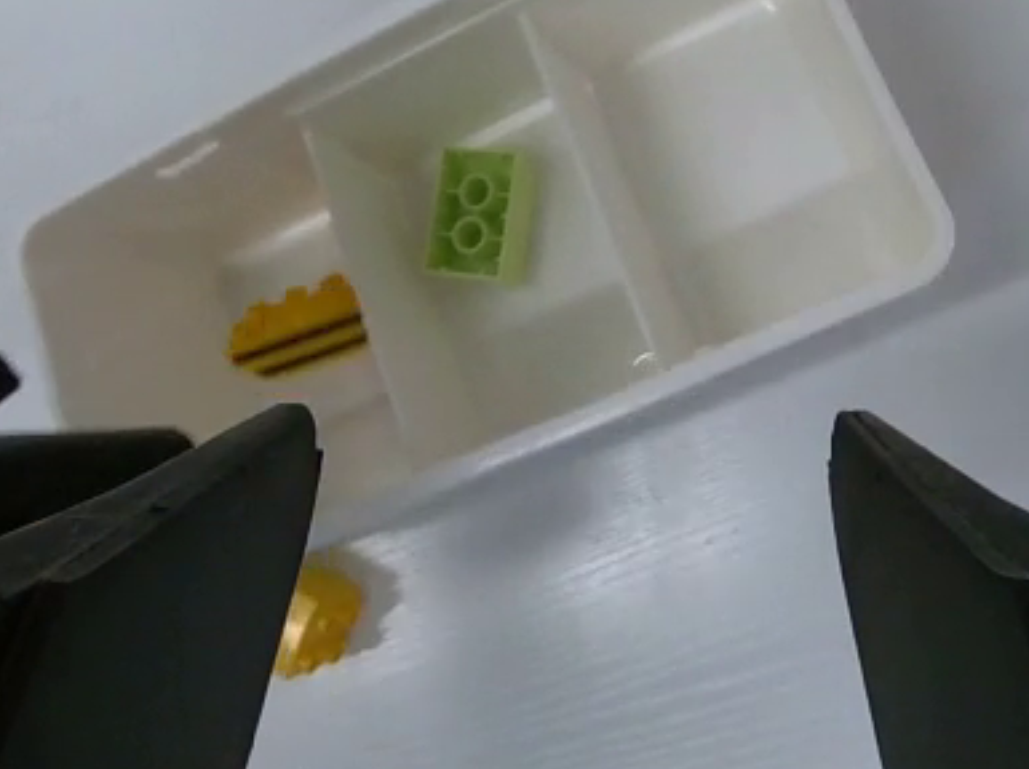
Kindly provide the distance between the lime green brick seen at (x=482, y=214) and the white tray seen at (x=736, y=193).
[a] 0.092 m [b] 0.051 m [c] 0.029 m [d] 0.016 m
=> a
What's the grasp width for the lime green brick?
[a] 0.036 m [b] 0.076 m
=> a
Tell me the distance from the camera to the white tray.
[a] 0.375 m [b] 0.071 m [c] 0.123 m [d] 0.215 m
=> a
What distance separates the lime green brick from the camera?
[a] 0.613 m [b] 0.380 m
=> b
